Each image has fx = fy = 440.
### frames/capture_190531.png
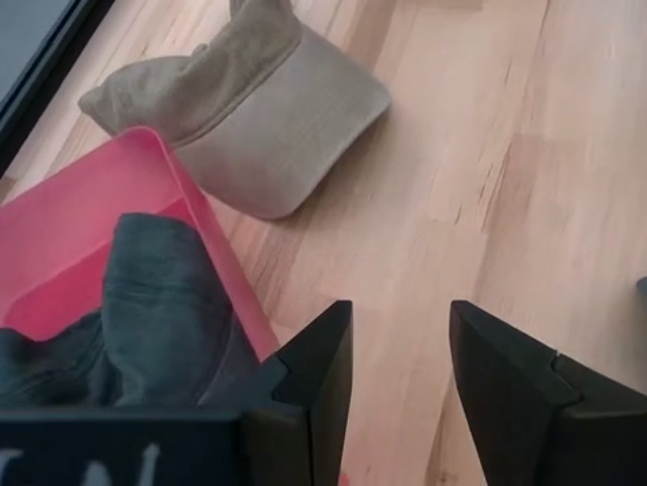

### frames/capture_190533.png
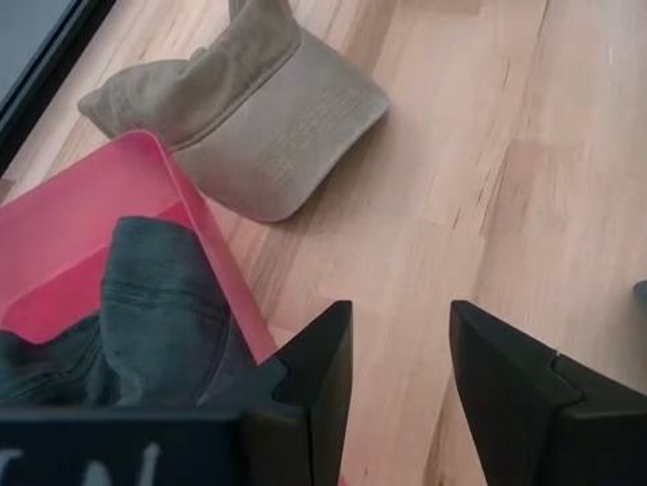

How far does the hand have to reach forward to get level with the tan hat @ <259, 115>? Around 194 mm forward.
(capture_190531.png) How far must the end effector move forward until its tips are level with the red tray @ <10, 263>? Roughly 174 mm ahead of the tips.
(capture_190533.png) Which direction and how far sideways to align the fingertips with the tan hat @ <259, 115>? 77 mm left, more or less.
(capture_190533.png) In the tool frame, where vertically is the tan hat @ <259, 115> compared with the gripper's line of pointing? Offset is 40 mm up.
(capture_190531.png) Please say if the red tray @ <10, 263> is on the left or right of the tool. I'm going with left.
